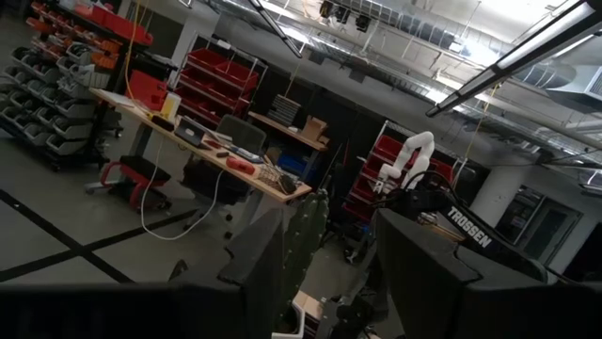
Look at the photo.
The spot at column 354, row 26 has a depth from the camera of 4.49 m.
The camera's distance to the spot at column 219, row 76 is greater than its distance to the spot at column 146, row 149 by 2.05 m.
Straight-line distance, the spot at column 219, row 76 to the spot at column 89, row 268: 3.97 m.
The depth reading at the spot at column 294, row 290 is 0.52 m.
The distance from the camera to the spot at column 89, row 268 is 1.82 m.
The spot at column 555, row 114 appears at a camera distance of 3.88 m.
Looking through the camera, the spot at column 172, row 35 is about 5.19 m away.
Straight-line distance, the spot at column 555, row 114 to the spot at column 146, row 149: 4.93 m.
